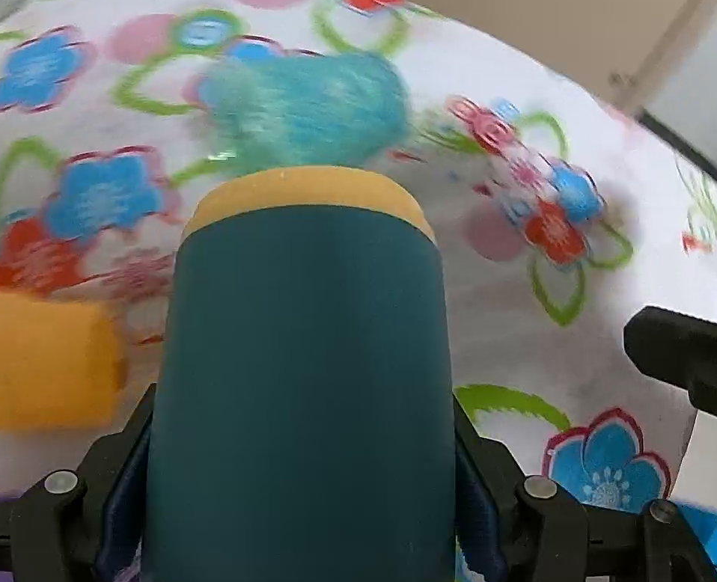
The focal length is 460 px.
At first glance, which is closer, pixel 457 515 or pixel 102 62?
pixel 457 515

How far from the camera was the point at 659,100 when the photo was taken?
3.557 ft

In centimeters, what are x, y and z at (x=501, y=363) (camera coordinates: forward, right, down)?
(21.1, 6.9, 3.5)

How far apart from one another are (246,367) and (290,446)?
16 millimetres

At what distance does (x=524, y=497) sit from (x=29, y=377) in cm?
16.4

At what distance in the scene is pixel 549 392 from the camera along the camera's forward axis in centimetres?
20.9

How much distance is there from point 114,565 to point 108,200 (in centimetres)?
20.3

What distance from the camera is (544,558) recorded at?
0.201 ft

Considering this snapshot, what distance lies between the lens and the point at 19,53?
244 mm

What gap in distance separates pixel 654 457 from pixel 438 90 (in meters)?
0.24

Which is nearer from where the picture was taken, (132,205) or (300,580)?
(300,580)

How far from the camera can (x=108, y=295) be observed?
0.20 m

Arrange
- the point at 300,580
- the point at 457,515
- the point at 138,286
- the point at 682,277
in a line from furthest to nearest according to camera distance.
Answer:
the point at 682,277
the point at 138,286
the point at 457,515
the point at 300,580

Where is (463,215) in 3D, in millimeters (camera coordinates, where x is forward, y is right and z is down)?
(231, 55, -38)

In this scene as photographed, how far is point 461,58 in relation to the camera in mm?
265

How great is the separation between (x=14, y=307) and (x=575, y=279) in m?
0.27

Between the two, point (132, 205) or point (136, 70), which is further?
point (136, 70)

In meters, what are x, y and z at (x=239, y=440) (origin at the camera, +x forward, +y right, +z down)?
(0.073, -0.019, 0.025)

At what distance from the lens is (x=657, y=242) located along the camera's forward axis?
0.24m

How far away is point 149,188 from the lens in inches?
8.65

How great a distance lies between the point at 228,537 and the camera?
0.07 metres

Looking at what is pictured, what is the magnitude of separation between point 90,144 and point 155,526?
232mm

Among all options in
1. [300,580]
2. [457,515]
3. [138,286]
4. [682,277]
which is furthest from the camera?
[682,277]
